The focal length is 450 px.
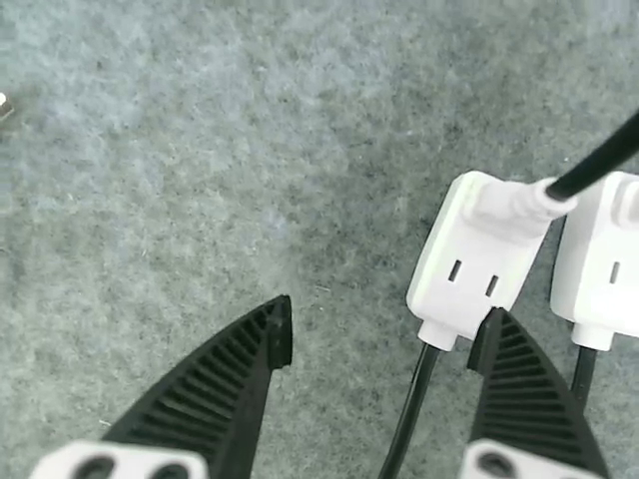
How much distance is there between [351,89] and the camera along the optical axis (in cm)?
15.6

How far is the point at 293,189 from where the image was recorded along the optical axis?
0.157m

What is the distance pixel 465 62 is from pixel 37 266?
0.541ft

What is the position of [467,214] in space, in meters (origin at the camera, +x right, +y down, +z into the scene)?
(0.042, -0.008, 0.135)

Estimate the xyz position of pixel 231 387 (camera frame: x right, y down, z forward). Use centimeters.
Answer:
(-2.0, 3.0, 9.3)

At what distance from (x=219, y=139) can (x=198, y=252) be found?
0.040m

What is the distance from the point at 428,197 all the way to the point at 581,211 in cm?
4.9

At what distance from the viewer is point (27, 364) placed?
15.9 cm

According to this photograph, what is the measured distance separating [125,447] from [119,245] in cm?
9.7

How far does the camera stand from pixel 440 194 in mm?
158

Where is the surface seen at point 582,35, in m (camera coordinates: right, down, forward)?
(0.088, -0.071, 0.156)

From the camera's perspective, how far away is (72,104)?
0.509ft

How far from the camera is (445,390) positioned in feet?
0.526

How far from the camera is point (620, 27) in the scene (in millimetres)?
156

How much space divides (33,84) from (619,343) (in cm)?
22.5

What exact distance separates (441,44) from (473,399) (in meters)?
0.125

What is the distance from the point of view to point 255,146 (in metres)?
0.156

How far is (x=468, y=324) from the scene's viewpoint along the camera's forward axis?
0.464ft
